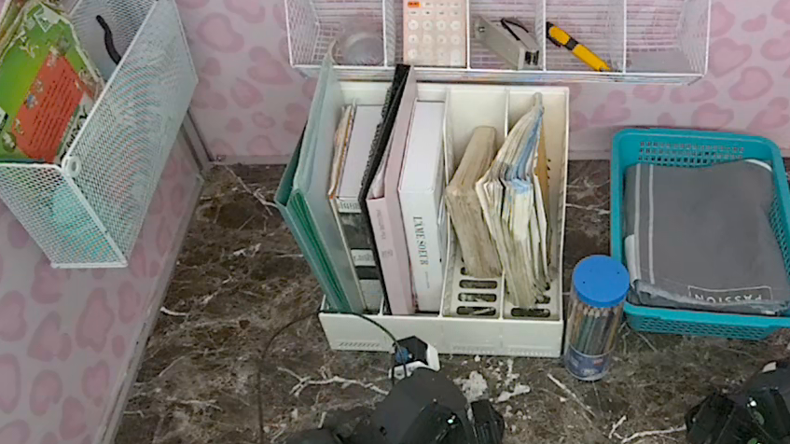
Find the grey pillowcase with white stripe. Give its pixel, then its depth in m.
(699, 234), 1.012 m
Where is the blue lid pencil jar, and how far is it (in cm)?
(599, 288), 81.2 cm
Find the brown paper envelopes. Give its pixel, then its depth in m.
(499, 218), 0.880 m
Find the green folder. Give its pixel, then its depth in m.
(304, 203), 0.773 m
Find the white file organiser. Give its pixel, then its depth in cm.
(456, 194), 92.6 cm
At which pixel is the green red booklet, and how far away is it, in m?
(37, 76), 0.746 m
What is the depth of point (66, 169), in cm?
69.8
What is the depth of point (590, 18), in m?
1.060
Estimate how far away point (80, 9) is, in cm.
87.0
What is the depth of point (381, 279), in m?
0.881
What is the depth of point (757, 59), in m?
1.122
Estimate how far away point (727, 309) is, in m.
0.964
